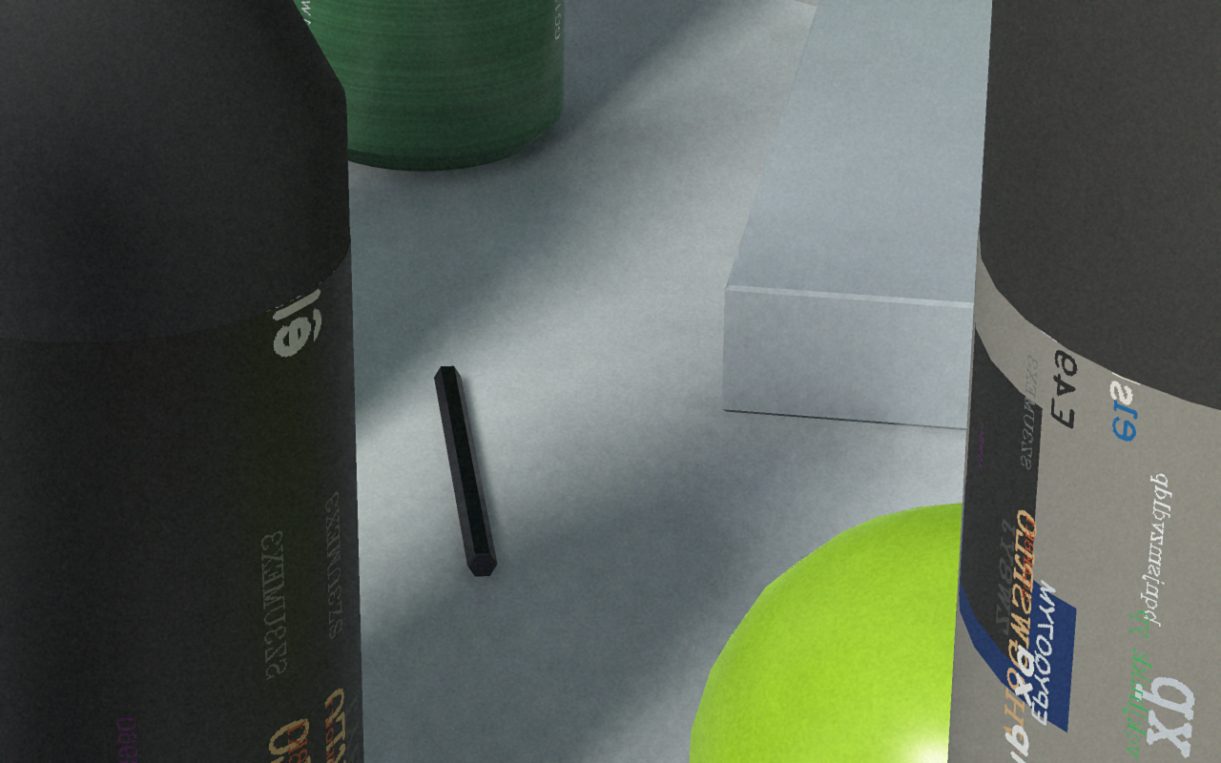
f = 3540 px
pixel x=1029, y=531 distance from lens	357 mm
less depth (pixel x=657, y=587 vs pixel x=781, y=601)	pixel x=781, y=601
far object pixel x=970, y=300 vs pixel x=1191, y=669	pixel x=970, y=300
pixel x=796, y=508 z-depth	648 mm
